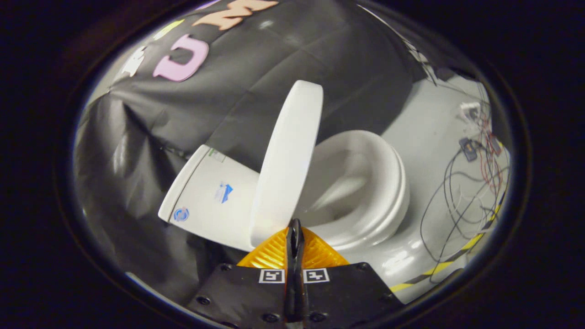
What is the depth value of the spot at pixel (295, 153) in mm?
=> 110 millimetres
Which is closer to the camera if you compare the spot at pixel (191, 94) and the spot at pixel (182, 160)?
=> The spot at pixel (191, 94)
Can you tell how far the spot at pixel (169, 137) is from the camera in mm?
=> 520 millimetres
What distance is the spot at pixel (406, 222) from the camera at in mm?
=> 365 millimetres
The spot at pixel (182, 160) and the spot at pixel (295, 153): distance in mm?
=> 711 millimetres
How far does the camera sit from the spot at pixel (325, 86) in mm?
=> 486 millimetres
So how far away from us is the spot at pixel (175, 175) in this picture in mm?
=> 484 millimetres
